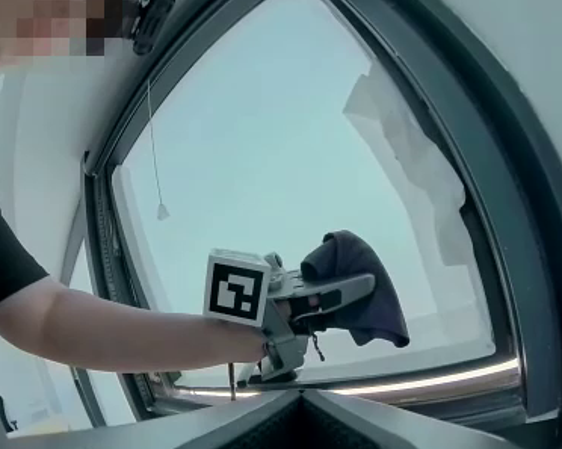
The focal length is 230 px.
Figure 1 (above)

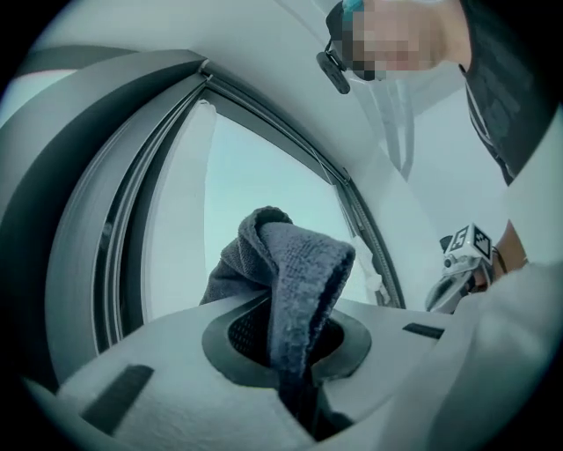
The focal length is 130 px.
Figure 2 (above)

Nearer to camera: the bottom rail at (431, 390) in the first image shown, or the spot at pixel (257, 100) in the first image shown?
the bottom rail at (431, 390) in the first image shown

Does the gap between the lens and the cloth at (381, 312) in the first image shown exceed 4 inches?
yes

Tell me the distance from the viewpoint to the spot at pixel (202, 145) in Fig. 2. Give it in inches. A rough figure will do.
approximately 9 inches

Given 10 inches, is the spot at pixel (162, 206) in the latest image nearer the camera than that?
yes

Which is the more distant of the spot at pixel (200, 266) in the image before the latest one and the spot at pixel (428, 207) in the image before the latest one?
the spot at pixel (200, 266) in the image before the latest one

